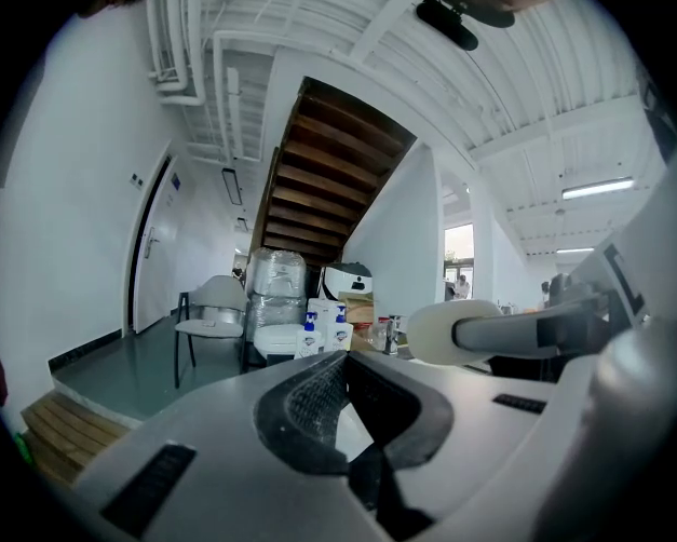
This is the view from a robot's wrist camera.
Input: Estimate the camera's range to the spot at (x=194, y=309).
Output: Approx. 8.2 feet
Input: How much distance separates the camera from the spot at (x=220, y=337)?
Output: Approx. 2.7 feet
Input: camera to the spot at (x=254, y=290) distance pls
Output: Approx. 4.4 feet
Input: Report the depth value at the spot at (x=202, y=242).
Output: Approx. 8.5 feet
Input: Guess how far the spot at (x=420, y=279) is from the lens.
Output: Approx. 4.4 feet
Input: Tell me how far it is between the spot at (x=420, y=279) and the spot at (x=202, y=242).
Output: Approx. 11.9 feet
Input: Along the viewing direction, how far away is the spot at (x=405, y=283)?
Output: Approx. 4.9 feet
